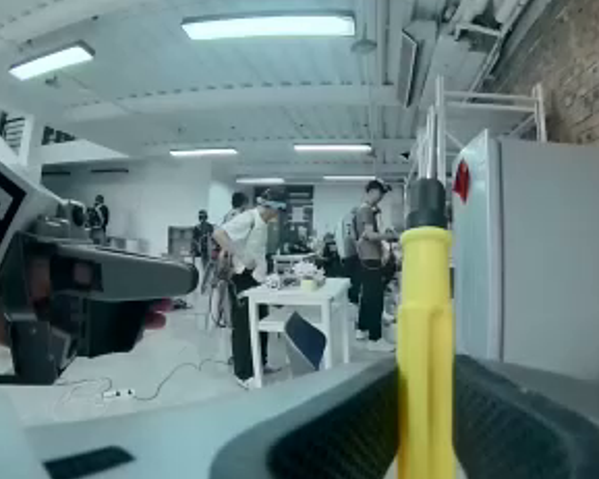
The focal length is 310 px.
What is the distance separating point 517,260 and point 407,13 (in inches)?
84.95

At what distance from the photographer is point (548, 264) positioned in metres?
0.805

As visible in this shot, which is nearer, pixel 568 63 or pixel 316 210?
pixel 568 63

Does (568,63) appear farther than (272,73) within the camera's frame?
No

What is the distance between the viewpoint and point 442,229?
0.108 metres

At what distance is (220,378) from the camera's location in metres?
2.611

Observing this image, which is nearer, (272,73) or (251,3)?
(251,3)

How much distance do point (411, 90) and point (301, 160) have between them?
1968 millimetres

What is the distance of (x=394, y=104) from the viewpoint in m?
3.203

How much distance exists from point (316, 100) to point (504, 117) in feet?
7.864

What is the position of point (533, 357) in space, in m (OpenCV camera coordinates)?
(0.744, 0.433, 0.823)

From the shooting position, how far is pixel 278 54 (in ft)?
9.324

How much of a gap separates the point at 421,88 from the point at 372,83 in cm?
72.8

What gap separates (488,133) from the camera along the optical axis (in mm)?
844

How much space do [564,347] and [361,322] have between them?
236.1cm

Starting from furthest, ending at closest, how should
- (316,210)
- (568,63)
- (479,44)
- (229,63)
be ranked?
(316,210)
(229,63)
(479,44)
(568,63)

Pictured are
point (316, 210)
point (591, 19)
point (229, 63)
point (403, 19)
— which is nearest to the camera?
point (591, 19)

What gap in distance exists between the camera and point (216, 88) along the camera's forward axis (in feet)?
11.860

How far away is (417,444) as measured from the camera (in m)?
0.099

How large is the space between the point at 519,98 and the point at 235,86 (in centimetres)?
314.3

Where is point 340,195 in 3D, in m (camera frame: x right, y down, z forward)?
(0.543, -0.590, 4.266)

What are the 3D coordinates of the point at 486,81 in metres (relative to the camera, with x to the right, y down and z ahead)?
(1.517, -1.382, 2.140)

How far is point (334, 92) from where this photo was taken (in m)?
3.332
